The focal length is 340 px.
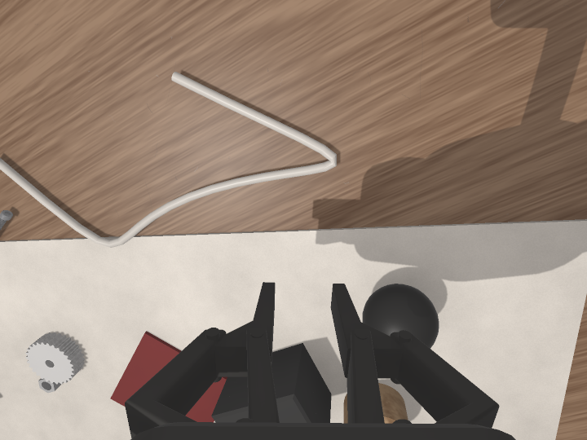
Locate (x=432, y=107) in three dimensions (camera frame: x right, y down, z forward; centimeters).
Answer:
(6.9, -5.6, 17.1)

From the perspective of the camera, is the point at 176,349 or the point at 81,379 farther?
the point at 81,379

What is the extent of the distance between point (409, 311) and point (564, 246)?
9.3 cm

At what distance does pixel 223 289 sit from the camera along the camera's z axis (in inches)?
8.76

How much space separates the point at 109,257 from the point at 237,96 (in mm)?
136

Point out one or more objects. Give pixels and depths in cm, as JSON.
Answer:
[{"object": "block", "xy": [291, 389], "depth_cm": 19.2}, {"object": "nut", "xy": [48, 385], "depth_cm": 27.3}, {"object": "gear", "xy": [55, 358], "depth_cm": 24.9}, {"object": "ball", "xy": [402, 312], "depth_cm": 17.2}]

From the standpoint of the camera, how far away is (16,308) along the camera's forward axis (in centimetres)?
25.4

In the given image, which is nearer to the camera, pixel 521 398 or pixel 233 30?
pixel 233 30

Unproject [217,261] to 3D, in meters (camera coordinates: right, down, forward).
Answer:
(-0.048, 0.026, 0.216)

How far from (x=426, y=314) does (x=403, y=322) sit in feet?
0.044

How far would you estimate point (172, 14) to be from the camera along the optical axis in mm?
173

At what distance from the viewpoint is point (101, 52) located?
0.605ft

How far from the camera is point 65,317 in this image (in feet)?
0.820

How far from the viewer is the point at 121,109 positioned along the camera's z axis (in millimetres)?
193

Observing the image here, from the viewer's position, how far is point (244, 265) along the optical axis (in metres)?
0.214

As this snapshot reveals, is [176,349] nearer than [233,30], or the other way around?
[233,30]

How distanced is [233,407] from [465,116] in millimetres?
203

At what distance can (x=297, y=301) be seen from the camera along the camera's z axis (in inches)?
8.57
